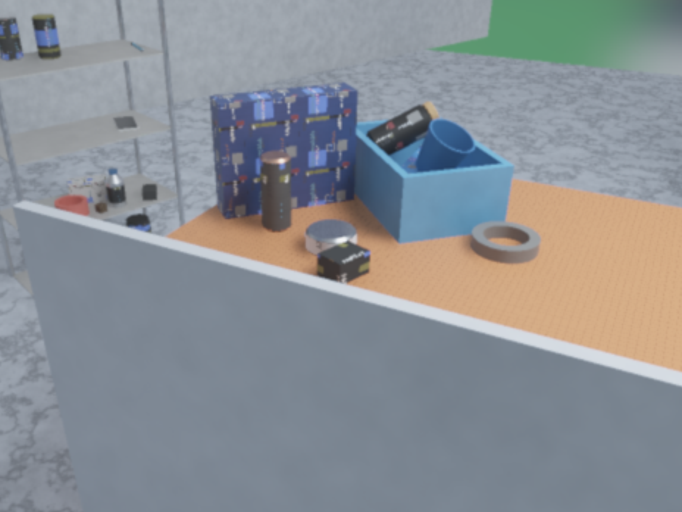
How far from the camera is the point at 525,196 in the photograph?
4.530 feet

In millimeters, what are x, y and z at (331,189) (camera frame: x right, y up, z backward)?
(-19, 127, -1318)

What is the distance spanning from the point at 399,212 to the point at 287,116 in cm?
26.1

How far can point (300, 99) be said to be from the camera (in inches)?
47.78

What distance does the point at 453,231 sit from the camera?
1211 millimetres

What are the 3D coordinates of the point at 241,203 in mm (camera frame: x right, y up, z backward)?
(-181, 96, -1258)

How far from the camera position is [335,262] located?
3.414ft

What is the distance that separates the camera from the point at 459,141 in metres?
1.246

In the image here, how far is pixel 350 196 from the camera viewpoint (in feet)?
4.404

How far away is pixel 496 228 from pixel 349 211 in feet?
0.891

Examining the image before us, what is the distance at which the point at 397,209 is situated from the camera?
1.174 metres

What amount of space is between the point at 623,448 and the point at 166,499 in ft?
2.225

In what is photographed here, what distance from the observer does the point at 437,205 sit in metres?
1.175

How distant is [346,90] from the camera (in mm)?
1246

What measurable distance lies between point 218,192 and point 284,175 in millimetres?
170

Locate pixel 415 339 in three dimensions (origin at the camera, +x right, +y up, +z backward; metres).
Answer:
(0.074, -0.084, -0.699)

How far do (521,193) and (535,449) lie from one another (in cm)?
78.6

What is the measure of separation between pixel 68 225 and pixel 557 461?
633 mm
